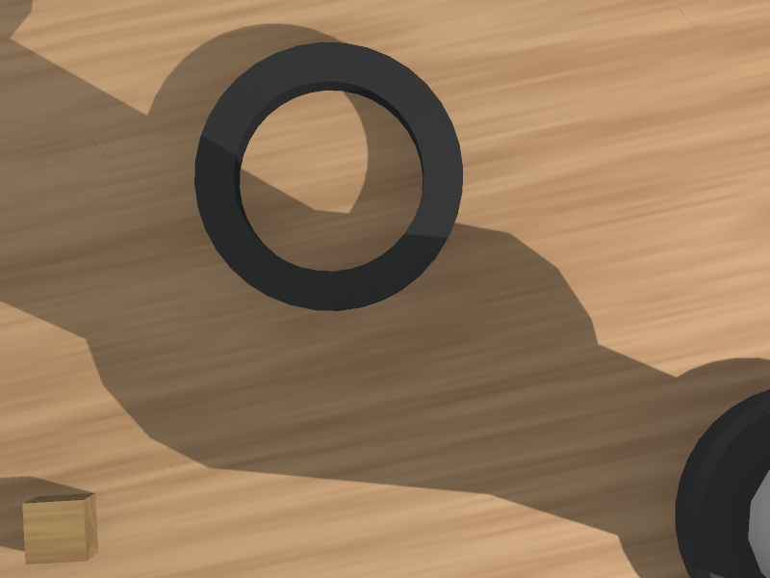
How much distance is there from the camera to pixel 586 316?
24.53 inches

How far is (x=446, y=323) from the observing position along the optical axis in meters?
0.623

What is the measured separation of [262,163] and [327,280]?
0.203 feet

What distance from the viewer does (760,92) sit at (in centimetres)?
62.5

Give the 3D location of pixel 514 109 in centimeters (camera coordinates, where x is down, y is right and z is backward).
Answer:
(-7.5, 5.4, -62.5)

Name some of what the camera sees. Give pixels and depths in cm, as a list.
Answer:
- block (60, 529): 59.8 cm

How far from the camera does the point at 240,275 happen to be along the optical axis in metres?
0.600

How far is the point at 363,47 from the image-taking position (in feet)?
1.975

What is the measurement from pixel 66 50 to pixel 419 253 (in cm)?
17.1

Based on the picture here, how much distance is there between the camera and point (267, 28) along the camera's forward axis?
0.626 metres

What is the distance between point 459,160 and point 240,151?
8.9cm

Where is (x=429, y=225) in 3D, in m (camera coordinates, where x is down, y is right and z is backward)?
(-0.025, 0.018, -0.600)

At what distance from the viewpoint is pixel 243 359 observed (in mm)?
623

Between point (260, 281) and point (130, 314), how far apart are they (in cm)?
6.2

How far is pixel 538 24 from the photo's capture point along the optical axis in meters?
0.626
